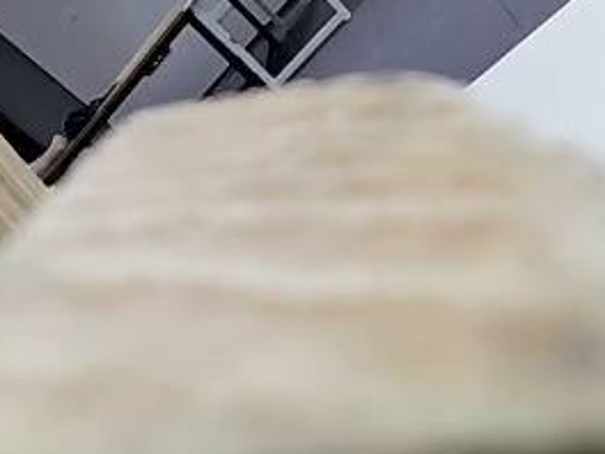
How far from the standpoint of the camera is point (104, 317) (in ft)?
0.22

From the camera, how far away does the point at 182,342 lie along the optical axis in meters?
0.06

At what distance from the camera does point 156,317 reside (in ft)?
0.22

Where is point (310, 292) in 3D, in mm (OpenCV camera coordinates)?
(1, 6, 66)

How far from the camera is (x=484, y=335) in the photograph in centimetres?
6.1

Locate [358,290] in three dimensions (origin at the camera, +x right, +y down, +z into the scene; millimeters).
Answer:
(5, 6, 66)

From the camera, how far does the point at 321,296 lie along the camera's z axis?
0.07m

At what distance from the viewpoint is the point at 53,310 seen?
0.228 feet

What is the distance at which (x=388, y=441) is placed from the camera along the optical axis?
0.168 feet

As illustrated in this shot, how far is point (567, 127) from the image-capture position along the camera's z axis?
0.33 metres

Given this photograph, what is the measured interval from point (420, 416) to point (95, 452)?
25 millimetres

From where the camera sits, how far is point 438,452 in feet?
0.17

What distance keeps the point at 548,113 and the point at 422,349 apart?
1.038 ft

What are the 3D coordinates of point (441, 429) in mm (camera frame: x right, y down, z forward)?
(11, 16, 52)
